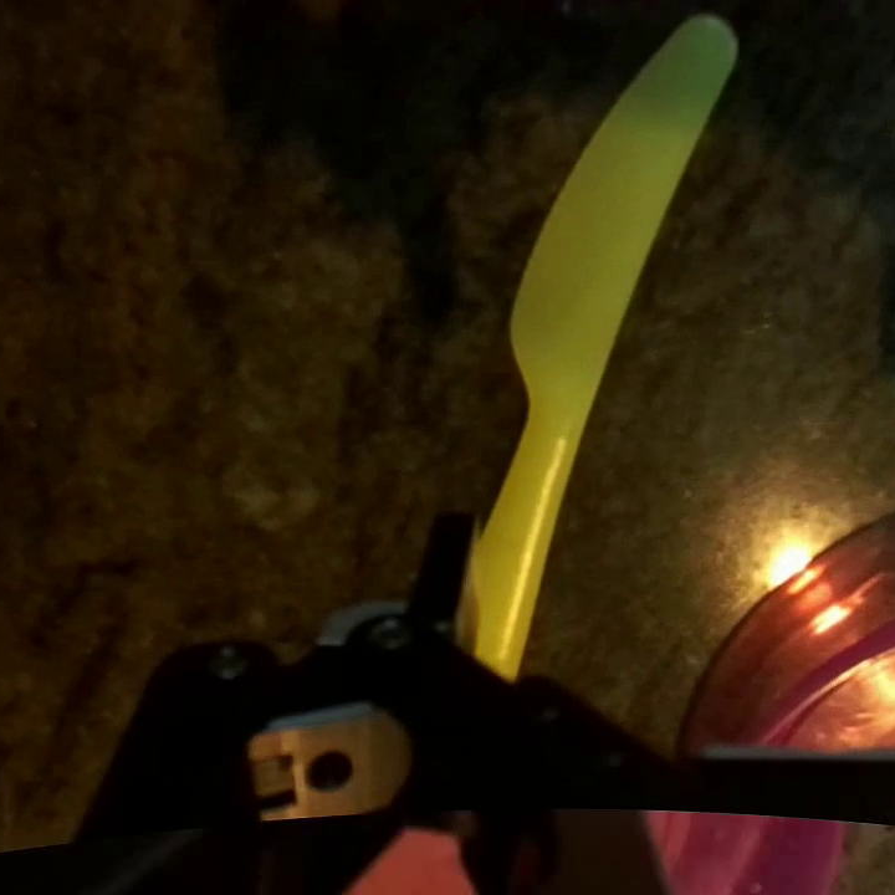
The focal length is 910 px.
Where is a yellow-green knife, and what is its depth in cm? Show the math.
Location: (584, 272)
Edge pixels: (511, 312), (612, 347)
Apparent span = sqrt((612 - 511)^2 + (347 - 312)^2) = 107 px
Real span: about 2.3 cm
Distance = focal length * real span / apparent span = 910 * 2.3 / 107 = 19.6 cm
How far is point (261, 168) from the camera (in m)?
0.19
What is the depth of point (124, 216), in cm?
19.4
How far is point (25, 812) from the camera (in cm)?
27.7
